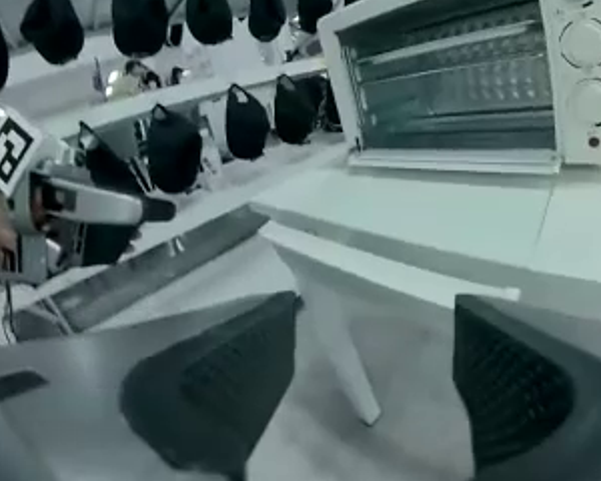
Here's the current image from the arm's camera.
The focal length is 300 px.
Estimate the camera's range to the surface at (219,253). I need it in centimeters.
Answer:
approx. 179.7 cm
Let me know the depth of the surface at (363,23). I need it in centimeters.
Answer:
approx. 35.5 cm
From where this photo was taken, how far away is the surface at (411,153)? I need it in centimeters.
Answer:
approx. 41.5 cm
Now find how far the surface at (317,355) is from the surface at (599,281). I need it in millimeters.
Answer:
approx. 1105 mm
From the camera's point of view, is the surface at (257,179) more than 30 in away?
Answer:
yes
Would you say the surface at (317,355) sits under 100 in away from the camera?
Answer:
yes
